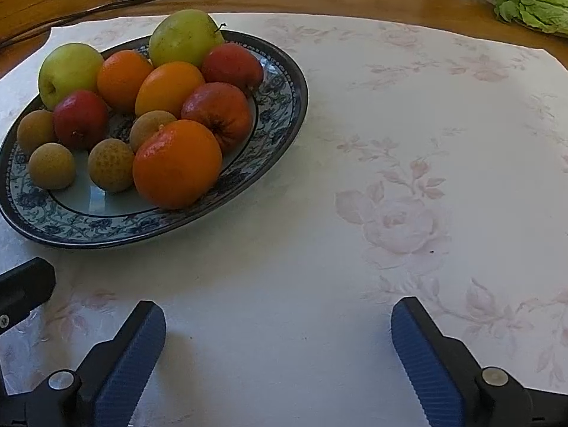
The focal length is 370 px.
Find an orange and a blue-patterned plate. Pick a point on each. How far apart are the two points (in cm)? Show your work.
Orange: at (178, 164), depth ≈ 12.6 cm
Blue-patterned plate: at (76, 218), depth ≈ 14.5 cm
Difference across the image ≈ 5.8 cm
Depth difference = 14.5 − 12.6 = 1.9 cm
Distance = √(difference across the image² + depth difference²) = √(5.8² + 1.9²) = 6.1 cm
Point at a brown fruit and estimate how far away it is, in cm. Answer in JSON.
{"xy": [36, 129], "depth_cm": 15.8}
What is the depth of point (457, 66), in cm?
22.7
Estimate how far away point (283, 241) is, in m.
0.14
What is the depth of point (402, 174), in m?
0.16
